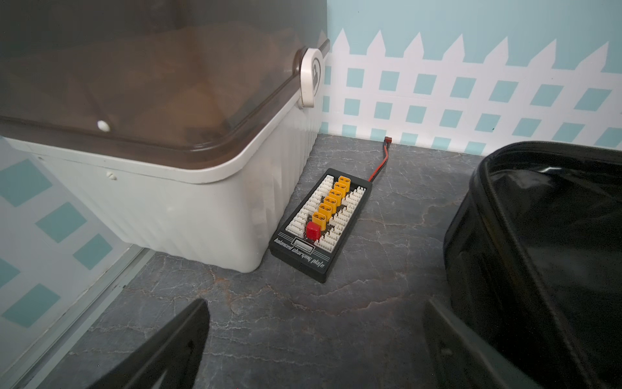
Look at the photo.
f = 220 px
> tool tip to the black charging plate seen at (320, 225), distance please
I'd put it at 5.5 in.
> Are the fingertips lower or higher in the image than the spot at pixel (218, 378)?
The fingertips are higher in the image.
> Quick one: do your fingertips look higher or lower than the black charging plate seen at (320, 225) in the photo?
In the photo, the fingertips appear lower than the black charging plate seen at (320, 225).
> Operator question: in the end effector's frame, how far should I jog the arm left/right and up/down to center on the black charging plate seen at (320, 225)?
The gripper should go 0.3 in to the right and 1.9 in down.
